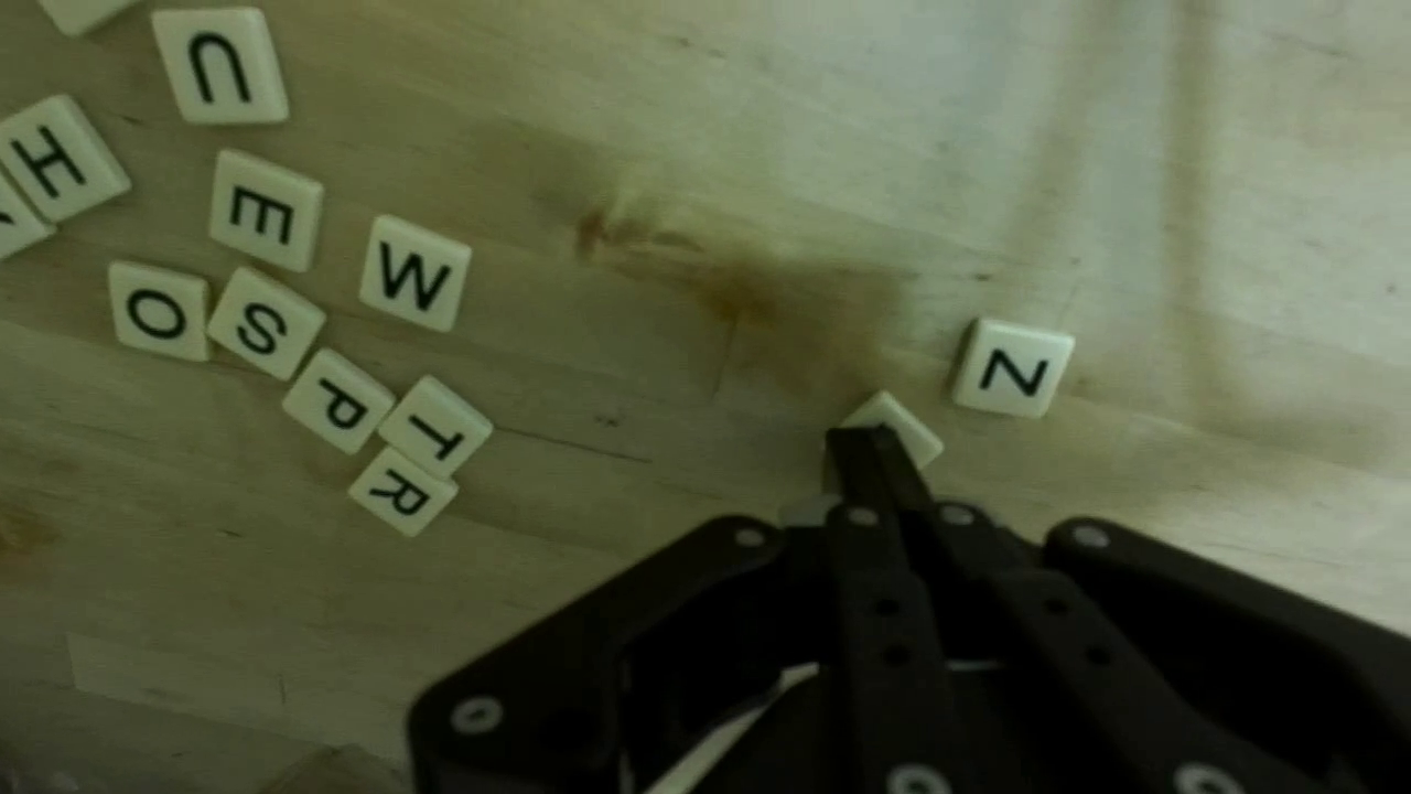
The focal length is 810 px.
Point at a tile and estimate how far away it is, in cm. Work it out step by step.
Location: (419, 260)
Opposite edges: (367, 257), (462, 289)
Span in pixels = √((462 - 367)² + (289 - 257)²) = 100 px
Physical span ≈ 1.9 cm
Distance = focal length · physical span / span in pixels = 810 · 1.9 / 100 = 15.4 cm
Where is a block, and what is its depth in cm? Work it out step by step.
Location: (213, 40)
Opposite edges: (168, 78), (276, 53)
Span in pixels = √((276 - 168)² + (78 - 53)²) = 111 px
Physical span ≈ 2.0 cm
Distance = focal length · physical span / span in pixels = 810 · 2.0 / 111 = 14.6 cm
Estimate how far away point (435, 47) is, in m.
0.14
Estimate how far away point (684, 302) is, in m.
0.16
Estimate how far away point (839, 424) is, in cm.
17.3
